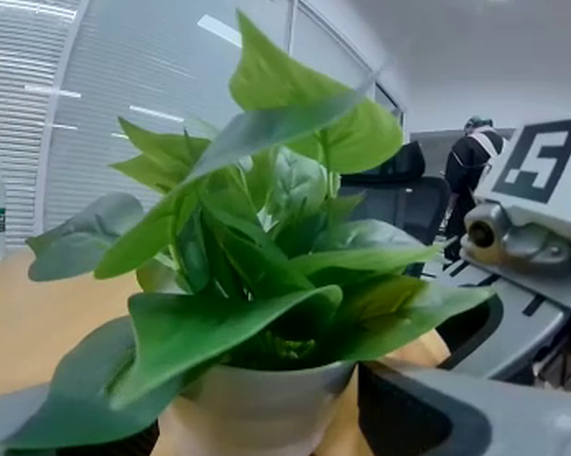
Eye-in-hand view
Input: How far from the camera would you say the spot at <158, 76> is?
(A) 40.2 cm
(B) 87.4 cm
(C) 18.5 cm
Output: (B) 87.4 cm
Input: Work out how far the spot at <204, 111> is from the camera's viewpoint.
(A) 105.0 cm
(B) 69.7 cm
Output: (A) 105.0 cm
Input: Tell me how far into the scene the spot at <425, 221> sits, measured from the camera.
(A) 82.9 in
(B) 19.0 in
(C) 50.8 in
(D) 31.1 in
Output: (D) 31.1 in
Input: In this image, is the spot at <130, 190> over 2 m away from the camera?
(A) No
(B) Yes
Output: (A) No
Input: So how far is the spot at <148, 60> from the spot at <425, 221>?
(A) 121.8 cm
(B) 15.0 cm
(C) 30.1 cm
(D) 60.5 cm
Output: (A) 121.8 cm
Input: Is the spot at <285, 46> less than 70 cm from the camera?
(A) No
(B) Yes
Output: (A) No
